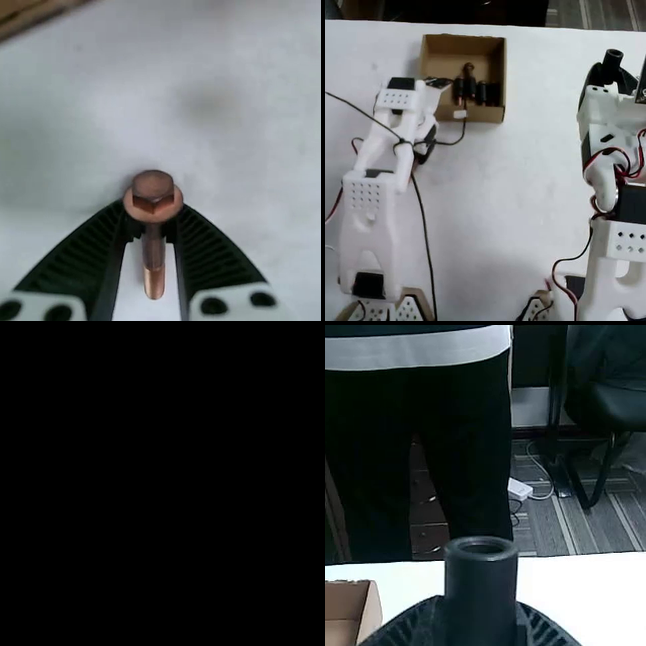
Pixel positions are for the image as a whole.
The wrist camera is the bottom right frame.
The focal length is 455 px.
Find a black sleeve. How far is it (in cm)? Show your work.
Pixel: (480, 596)
Edge pixels: (446, 611), (515, 614)
Size in the image = sqrt((515 - 446)^2 + (614 - 611)^2) = 69 px
Actual size: about 2.1 cm
Depth = focal length * actual size / size in the image = 455 * 2.1 / 69 = 13.8 cm
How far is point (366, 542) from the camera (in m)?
1.074
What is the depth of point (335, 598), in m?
0.425
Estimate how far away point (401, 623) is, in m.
0.125
